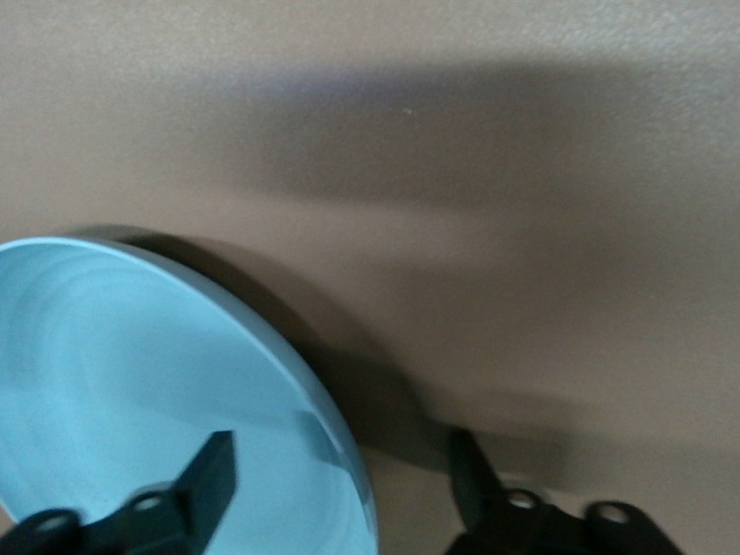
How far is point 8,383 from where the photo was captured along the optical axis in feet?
0.66

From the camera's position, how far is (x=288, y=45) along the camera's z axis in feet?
0.39

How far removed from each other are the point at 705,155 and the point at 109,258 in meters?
0.18

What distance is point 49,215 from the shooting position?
171mm

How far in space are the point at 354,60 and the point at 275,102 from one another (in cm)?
2.6

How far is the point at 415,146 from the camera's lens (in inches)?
4.60

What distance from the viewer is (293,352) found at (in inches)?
5.68

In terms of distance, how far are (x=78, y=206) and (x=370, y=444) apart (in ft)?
0.45

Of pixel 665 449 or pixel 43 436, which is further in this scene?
pixel 43 436

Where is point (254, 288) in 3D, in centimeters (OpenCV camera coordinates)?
(-4.0, 0.3, 15.1)

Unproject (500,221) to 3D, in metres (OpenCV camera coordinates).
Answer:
(0.033, -0.015, 0.117)

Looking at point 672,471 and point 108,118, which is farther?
point 108,118

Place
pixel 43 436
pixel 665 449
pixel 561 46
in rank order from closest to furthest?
pixel 561 46 → pixel 665 449 → pixel 43 436

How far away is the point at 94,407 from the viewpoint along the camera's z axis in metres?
0.20

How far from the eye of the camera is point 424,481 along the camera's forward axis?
0.16m

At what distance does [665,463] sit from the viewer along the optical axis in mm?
124

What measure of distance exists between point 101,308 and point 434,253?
5.33 inches
